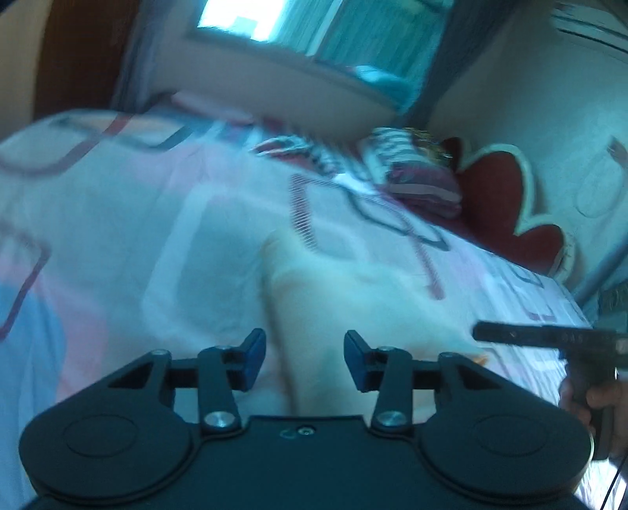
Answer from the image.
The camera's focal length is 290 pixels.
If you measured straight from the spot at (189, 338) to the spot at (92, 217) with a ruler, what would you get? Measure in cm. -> Approx. 14.6 centimeters.
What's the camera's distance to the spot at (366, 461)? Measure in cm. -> Approx. 4.8 centimeters.
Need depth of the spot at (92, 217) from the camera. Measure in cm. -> Approx. 20.4 centimeters.
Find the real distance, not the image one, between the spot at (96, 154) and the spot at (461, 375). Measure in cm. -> Approx. 39.5 centimeters.
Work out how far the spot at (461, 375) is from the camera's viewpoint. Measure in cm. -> Approx. 8.3 centimeters.
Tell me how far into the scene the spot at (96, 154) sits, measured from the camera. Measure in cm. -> Approx. 26.5 centimeters.
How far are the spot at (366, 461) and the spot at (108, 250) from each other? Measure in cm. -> Approx. 22.7 centimeters.
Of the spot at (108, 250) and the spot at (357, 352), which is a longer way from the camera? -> The spot at (108, 250).
